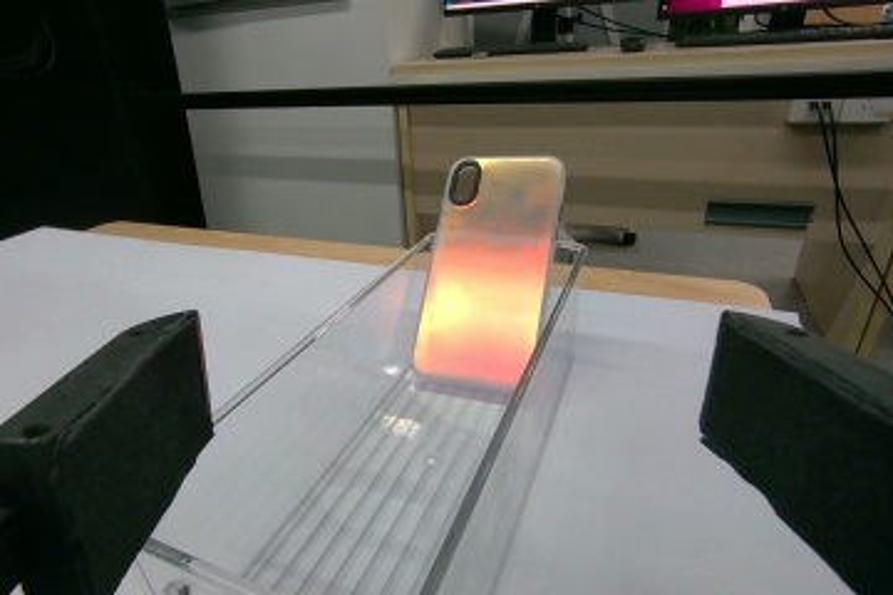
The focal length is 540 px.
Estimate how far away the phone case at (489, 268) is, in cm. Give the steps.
True span ≈ 13.8 cm
Opposite edges: (468, 381), (510, 160)
Span in the image = sqrt((510 - 468)^2 + (381 - 160)^2) = 225 px
Distance from the camera = focal length * true span / span in the image = 540 * 13.8 / 225 = 33.1 cm
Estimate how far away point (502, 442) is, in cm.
17.3
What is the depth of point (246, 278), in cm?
49.3
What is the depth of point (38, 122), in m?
1.367
